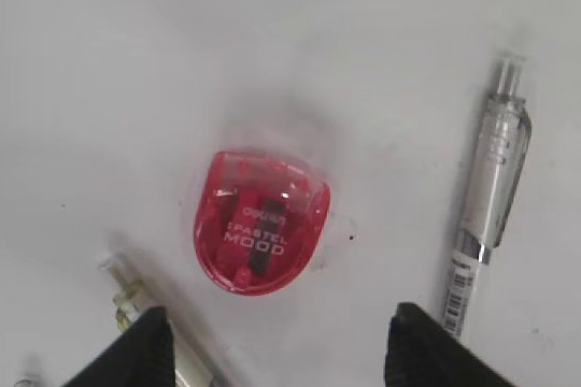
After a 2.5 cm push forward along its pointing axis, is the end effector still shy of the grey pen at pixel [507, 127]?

yes

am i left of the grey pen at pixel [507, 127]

yes

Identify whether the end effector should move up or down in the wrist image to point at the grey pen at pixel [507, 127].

up

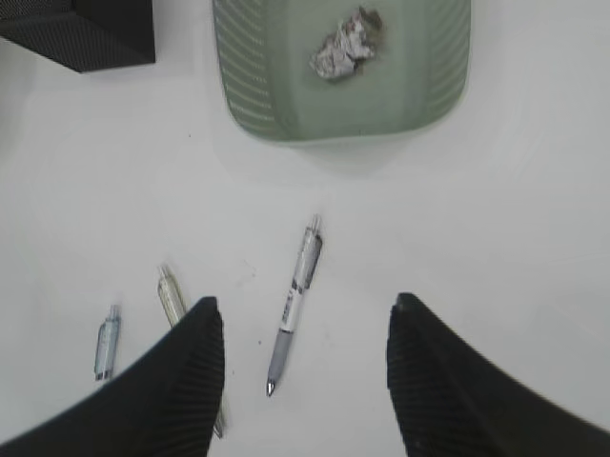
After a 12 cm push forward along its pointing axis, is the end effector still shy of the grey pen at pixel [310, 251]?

yes

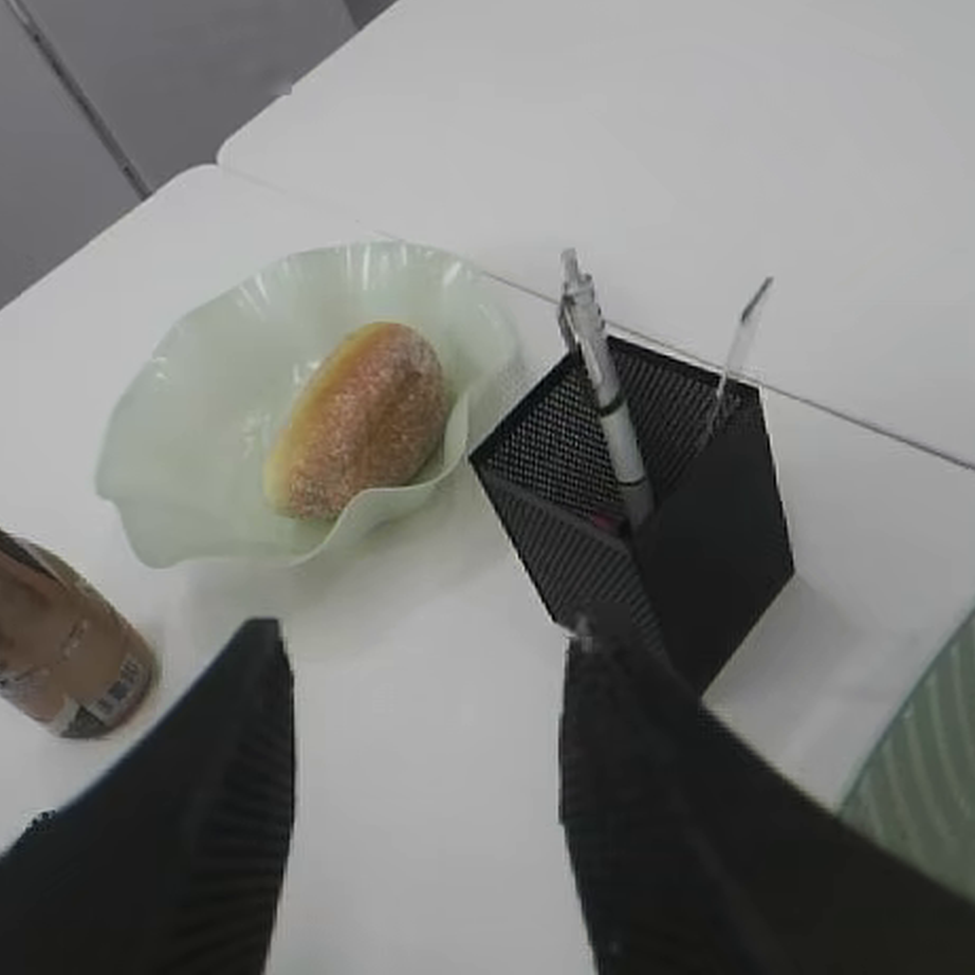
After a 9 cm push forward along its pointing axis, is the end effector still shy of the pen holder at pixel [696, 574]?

yes

